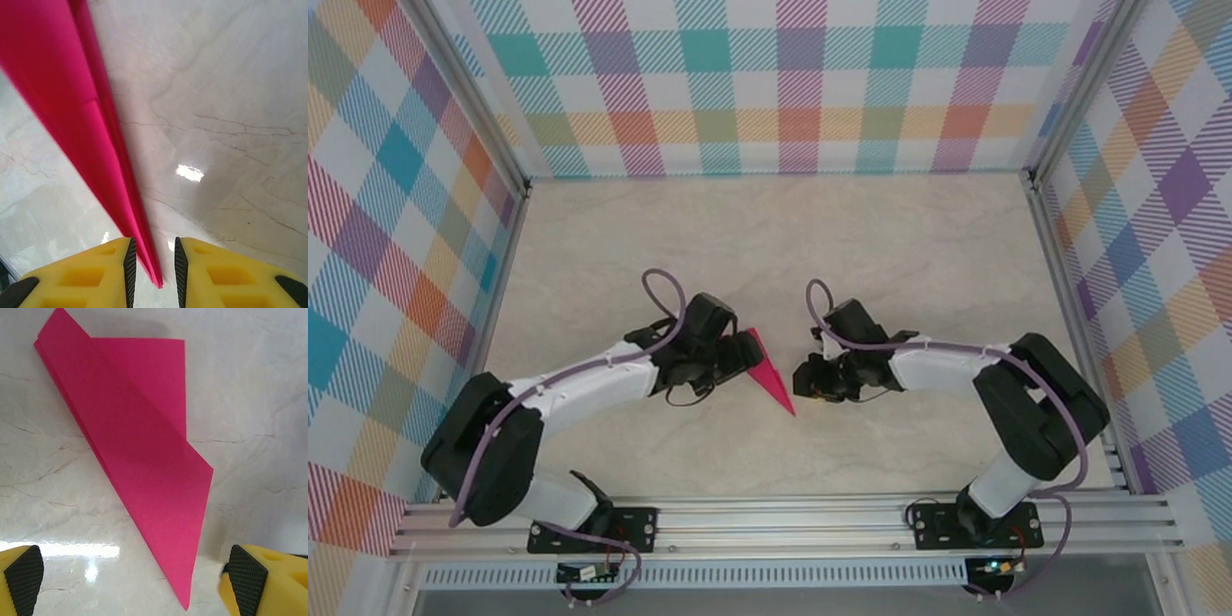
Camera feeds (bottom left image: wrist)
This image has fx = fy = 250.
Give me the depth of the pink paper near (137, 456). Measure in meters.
About 0.147 m.
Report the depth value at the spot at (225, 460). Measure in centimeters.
19.2 cm or so.
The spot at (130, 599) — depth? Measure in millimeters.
The spot at (130, 599) sits about 168 mm away.
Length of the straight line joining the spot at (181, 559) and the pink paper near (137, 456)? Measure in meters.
0.086 m
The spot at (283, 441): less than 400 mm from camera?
yes
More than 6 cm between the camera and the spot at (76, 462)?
yes
